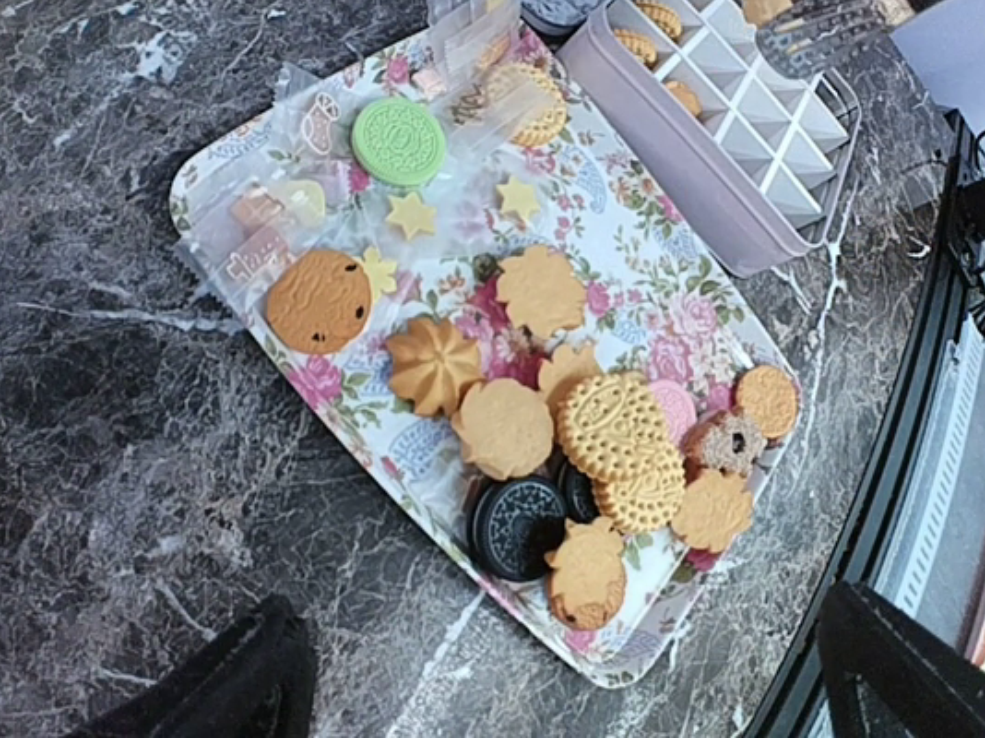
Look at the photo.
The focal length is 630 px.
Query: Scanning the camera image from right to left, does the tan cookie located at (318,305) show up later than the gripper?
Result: yes
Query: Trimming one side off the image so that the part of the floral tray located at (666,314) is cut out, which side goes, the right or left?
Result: right
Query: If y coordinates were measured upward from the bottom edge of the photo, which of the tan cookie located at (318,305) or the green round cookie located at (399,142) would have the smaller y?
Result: the tan cookie
